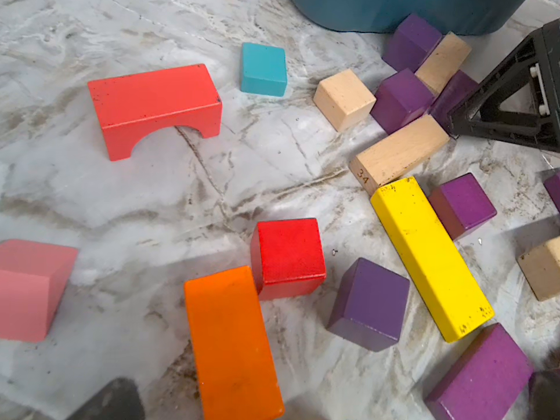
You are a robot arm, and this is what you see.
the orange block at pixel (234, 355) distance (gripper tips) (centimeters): 7.6
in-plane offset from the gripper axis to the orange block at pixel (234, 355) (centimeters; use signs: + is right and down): [-4.2, 4.5]
